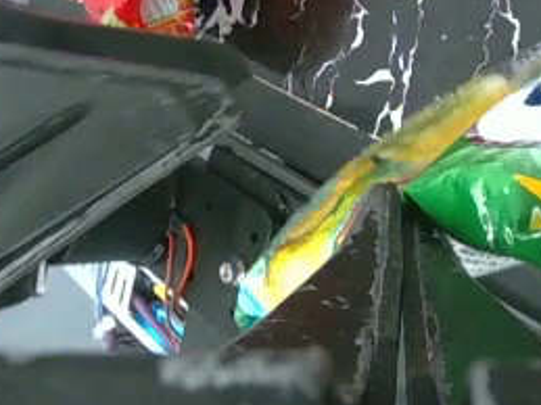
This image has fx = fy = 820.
> Is it the spot at 278,314 or the spot at 163,90 that's farther from the camera?
(A) the spot at 278,314
(B) the spot at 163,90
B
> Is it the spot at 425,201 or the spot at 435,284 that's farther from the camera?
(A) the spot at 435,284
(B) the spot at 425,201
B
> Is it the spot at 151,328 or the spot at 379,86 that's farther from the camera?
(A) the spot at 379,86
(B) the spot at 151,328
B
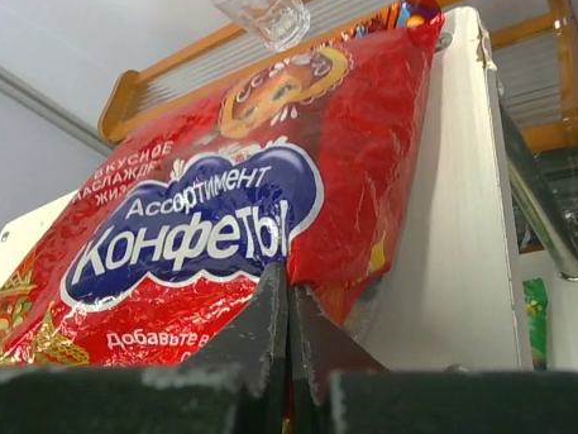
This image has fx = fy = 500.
> Is it the spot at 348,219 or the spot at 281,75 that's farther from the camera?
(A) the spot at 281,75
(B) the spot at 348,219
A
> Is it the spot at 106,356 or the spot at 543,84 that's farther from the camera?
(A) the spot at 106,356
(B) the spot at 543,84
B
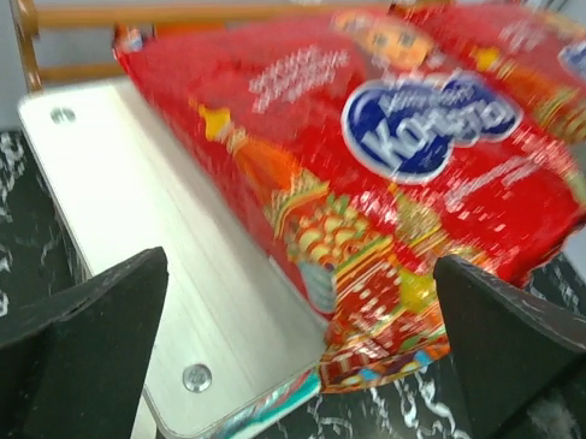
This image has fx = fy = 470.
> Is it the spot at 302,177 or the spot at 48,360 that's farther from the camera?
(A) the spot at 302,177
(B) the spot at 48,360
A
> Is it the spot at 342,63 or the spot at 254,395 that's farther from the camera?
(A) the spot at 254,395
(B) the spot at 342,63
B
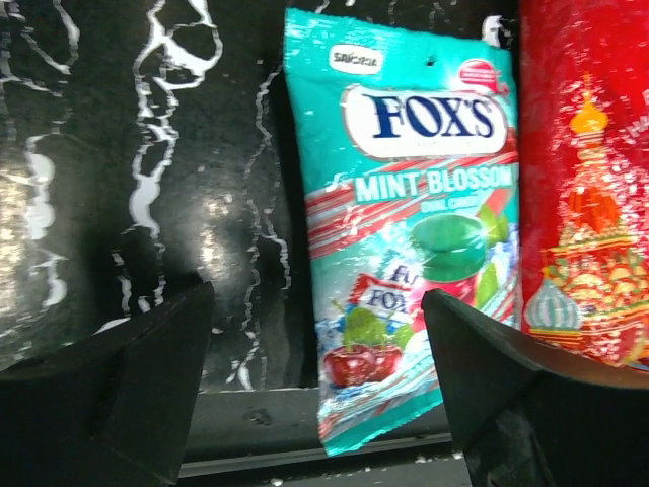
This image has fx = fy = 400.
> Is it the spot at 233,386 or the spot at 59,371 that's farther from the camera?
(A) the spot at 59,371
(B) the spot at 233,386
B
> Is it the spot at 168,227 or the spot at 219,415 that's farther from the camera?
(A) the spot at 219,415
(B) the spot at 168,227
A
